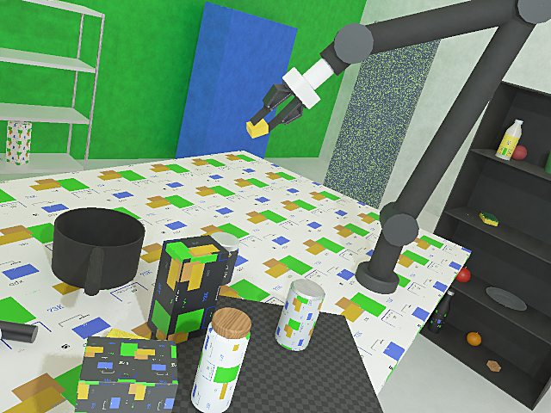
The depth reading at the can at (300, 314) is 831 mm.
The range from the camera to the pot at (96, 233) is 1007 mm.
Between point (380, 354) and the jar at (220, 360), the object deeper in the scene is point (380, 354).
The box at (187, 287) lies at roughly 756 mm from the camera.
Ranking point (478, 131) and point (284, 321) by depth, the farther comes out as point (478, 131).
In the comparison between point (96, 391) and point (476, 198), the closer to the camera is point (96, 391).
